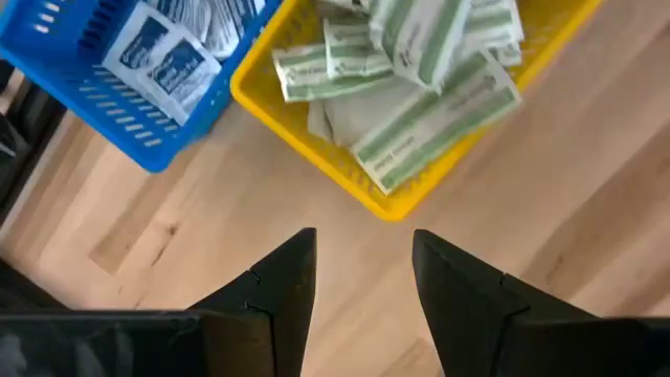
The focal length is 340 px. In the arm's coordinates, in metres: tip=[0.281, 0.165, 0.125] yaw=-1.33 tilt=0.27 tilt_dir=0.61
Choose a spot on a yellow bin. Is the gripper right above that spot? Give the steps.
Yellow bin: at (420, 94)
Where the gripper would land: (370, 215)
Offset right in the image ≈ 0.024 m
Offset up in the image ≈ 0.061 m
Image right, in the arm's axes = (cos(yaw), sin(yaw)) = (cos(-1.33), sin(-1.33)) = (0.238, -0.971)
Image up, in the arm's axes = (-sin(yaw), cos(yaw)) = (0.971, 0.238)
Move = offset right × image right + offset up × image up = 0.024 × (0.238, -0.971) + 0.061 × (0.971, 0.238) = (0.065, -0.009) m
Goal = tip + move = (0.281, 0.165) + (0.065, -0.009) = (0.346, 0.156) m
Length of the move = √(0.065² + (-0.009)²) = 0.066 m
Lined up (within 0.02 m)? 0.066 ≥ 0.02, so no
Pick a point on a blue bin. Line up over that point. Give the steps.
Blue bin: at (101, 103)
Where the gripper would land: (370, 215)
Offset right in the image ≈ -0.156 m
Offset up in the image ≈ 0.062 m
Image right, in the arm's axes = (cos(yaw), sin(yaw)) = (cos(-1.33), sin(-1.33)) = (0.238, -0.971)
Image up, in the arm's axes = (-sin(yaw), cos(yaw)) = (0.971, 0.238)
Move = offset right × image right + offset up × image up = -0.156 × (0.238, -0.971) + 0.062 × (0.971, 0.238) = (0.023, 0.166) m
Goal = tip + move = (0.281, 0.165) + (0.023, 0.166) = (0.304, 0.331) m
Length of the move = √(0.023² + 0.166²) = 0.168 m
Lined up to begin with (within 0.02 m)? 0.168 ≥ 0.02, so no
